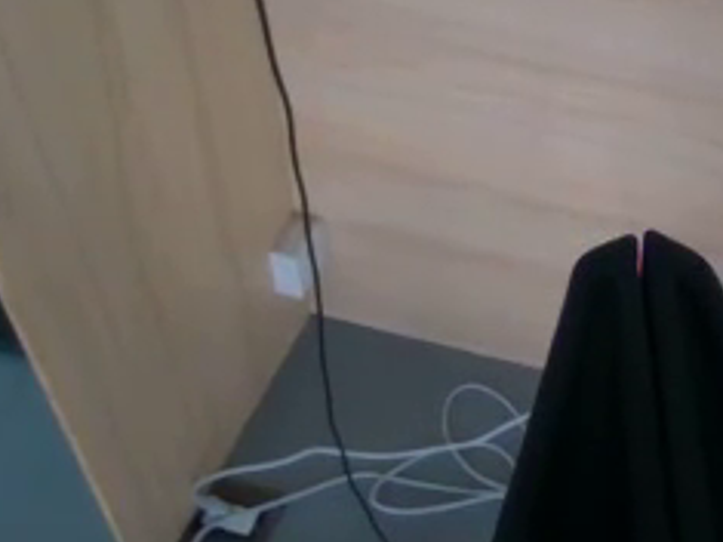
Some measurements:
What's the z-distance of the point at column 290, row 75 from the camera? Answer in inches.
49.8 inches.
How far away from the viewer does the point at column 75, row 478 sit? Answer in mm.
1445 millimetres.
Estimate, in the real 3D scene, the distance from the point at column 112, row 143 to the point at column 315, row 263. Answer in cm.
53.2 centimetres.
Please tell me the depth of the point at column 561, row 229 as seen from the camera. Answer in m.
1.286 metres.
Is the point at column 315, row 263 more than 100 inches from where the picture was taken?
No.
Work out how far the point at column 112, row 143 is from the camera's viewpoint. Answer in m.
0.968 metres.
